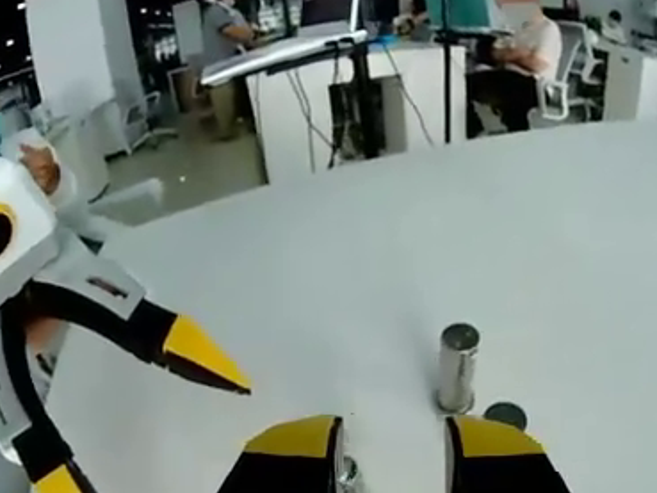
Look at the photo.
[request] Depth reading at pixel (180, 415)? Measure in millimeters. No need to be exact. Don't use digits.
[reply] Two hundred thirty-one millimetres.
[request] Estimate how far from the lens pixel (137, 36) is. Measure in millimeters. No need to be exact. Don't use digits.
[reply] Three thousand four hundred ninety-four millimetres.
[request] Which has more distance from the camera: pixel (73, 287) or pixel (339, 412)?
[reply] Pixel (339, 412).
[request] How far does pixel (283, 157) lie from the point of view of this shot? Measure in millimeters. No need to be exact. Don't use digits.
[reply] One thousand nine hundred fifty-eight millimetres.
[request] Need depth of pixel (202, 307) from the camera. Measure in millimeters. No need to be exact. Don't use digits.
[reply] Three hundred twenty-five millimetres.
